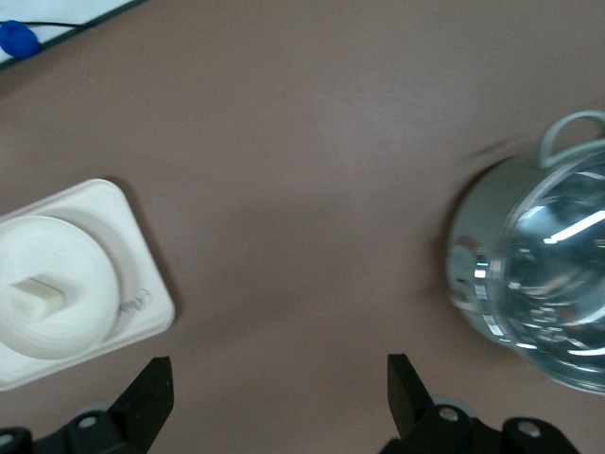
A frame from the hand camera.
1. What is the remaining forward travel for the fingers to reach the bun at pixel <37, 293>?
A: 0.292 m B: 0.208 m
A
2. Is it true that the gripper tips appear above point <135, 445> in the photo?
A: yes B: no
A
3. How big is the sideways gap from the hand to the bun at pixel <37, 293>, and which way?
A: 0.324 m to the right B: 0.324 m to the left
B
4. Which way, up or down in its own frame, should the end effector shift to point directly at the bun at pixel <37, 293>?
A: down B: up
A
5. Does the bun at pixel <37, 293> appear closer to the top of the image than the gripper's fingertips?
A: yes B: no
A
